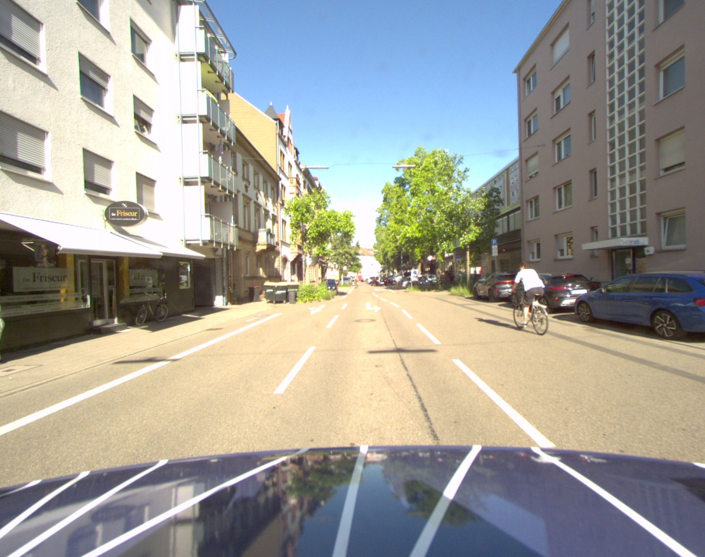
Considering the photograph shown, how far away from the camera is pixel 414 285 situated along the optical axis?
36.4 m

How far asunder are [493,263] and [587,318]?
1020 inches

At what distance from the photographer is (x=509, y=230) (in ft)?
98.0

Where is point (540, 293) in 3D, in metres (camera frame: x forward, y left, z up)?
(7.52, -4.35, -0.34)

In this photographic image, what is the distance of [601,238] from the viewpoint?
49.4ft

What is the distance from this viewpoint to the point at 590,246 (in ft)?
46.9

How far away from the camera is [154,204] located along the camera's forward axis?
1349 cm

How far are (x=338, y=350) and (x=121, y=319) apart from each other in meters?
8.30

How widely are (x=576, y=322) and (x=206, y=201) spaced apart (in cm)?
1724

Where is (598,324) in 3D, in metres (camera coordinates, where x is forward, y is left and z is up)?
(9.97, -7.59, -1.43)

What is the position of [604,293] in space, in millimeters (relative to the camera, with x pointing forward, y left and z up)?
(8929, -6949, -405)

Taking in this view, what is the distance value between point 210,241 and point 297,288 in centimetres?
821

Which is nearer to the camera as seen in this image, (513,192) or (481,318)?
(481,318)

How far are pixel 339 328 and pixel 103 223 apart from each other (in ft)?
26.7

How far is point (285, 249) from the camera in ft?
111

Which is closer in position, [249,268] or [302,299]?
[302,299]

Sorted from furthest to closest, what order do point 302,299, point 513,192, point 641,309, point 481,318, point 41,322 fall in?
point 513,192
point 302,299
point 481,318
point 41,322
point 641,309

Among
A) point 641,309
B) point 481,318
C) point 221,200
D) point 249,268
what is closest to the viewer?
point 641,309

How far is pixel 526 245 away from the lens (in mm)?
22439

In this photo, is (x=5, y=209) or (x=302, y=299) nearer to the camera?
(x=5, y=209)

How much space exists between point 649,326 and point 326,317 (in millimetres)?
10333

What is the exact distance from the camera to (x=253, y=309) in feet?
61.4

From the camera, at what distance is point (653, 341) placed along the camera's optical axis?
25.0 ft
